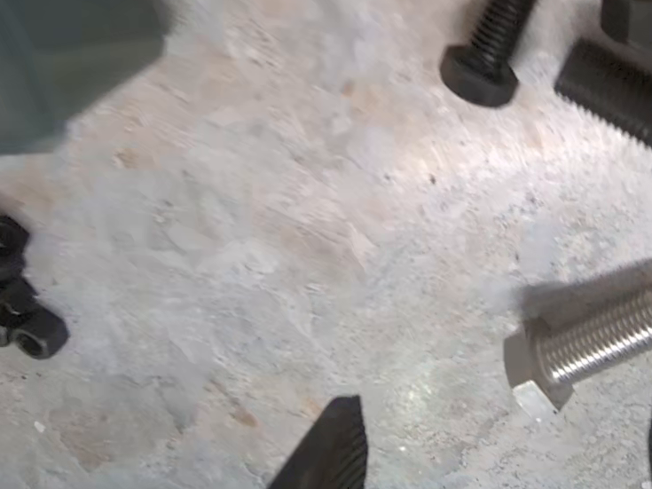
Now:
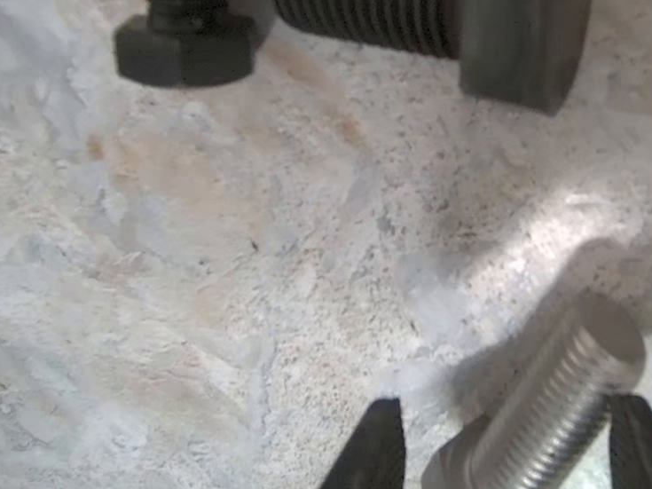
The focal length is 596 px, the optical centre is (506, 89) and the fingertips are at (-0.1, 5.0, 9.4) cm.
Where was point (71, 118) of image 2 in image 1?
[340, 64]
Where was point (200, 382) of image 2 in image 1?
[342, 246]
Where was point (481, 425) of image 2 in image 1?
[546, 326]
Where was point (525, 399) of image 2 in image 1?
[593, 319]
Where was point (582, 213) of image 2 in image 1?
out of view
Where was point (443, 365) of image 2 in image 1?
[524, 283]
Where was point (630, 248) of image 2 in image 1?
out of view
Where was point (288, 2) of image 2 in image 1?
[567, 89]
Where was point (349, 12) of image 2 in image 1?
[603, 109]
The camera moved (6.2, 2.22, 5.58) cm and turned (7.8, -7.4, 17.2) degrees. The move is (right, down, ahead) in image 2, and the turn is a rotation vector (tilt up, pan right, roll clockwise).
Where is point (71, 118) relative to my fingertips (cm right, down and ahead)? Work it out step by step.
Same point in image 1: (340, 64)
Lens distortion: small
Corrected for the turn = (340, 64) rotated by (-7.8, 7.4, -17.2) degrees = (430, 182)
Parallax in x = 430 − 71 = 359 px
Pixels from centre = 430 − 506 = -76 px
Depth = (focal length × move right − pixels from centre × move ahead) ÷ parallax = (596 × 6.2 − (-76) × 5.58) ÷ 359 = (3695.2 − (-424.08)) ÷ 359 = 4119.28 ÷ 359 = 11.5 cm
Right of the camera = (x − centre x) × depth ÷ focal length = (71 − 506) × 11.5 ÷ 596 = -8.4 cm
Down from the camera = (y − centre y) × depth ÷ focal length = (118 − 89) × 11.5 ÷ 596 = 0.6 cm
Offset = (right, down, depth) − fingertips = (-8.4, 0.6, 11.5) − (-0.1, 5.0, 9.4) = (-8.3, -4.4, 2.1) cm
Between the fingers? no
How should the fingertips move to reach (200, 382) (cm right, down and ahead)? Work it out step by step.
Same point in image 1: (342, 246)
Lens distortion: small
Corrected for the turn = (342, 246) rotated by (-7.8, 7.4, -17.2) degrees = (482, 363)
Parallax in x = 482 − 200 = 282 px
Pixels from centre = 482 − 506 = -24 px
Depth = (focal length × move right − pixels from centre × move ahead) ÷ parallax = (596 × 6.2 − (-24) × 5.58) ÷ 282 = (3695.2 − (-133.92)) ÷ 282 = 3829.12 ÷ 282 = 13.6 cm
Right of the camera ≈ -6.9 cm
Down from the camera ≈ 6.2 cm
Offset = (right, down, depth) − fingertips = (-6.9, 6.2, 13.6) − (-0.1, 5.0, 9.4) = (-6.8, 1.2, 4.2) cm
Between the fingers? no
